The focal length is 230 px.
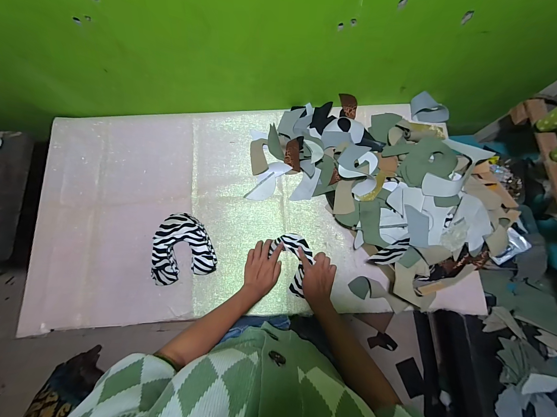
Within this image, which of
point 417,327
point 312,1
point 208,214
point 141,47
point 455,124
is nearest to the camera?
point 312,1

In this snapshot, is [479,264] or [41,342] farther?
[41,342]

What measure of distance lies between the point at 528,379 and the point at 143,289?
113.6cm

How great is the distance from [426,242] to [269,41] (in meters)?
0.577

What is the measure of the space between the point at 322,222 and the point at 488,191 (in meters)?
0.398

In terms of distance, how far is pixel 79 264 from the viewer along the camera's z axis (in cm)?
64.1

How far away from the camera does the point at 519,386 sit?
682mm

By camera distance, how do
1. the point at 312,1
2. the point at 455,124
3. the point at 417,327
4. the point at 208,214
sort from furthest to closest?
the point at 417,327 → the point at 455,124 → the point at 208,214 → the point at 312,1

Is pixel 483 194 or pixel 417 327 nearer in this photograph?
pixel 483 194

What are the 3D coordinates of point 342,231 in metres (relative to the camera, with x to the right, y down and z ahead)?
(0.181, 0.066, 0.666)

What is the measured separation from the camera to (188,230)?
2.017 ft

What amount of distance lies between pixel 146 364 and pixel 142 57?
2.021 feet

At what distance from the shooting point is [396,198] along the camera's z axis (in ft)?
1.866

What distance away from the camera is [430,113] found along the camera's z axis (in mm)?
739

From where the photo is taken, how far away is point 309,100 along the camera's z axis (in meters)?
0.704

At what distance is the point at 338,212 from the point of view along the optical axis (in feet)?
2.030

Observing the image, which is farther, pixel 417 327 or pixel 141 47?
pixel 417 327

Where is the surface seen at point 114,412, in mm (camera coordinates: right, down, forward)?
(-159, 198, 227)

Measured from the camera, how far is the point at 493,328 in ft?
2.312

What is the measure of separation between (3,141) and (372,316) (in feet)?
5.406

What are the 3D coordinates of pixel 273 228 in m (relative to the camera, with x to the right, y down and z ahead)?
(-0.015, 0.057, 0.662)

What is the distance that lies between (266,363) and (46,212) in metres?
0.761

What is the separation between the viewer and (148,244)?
0.670m
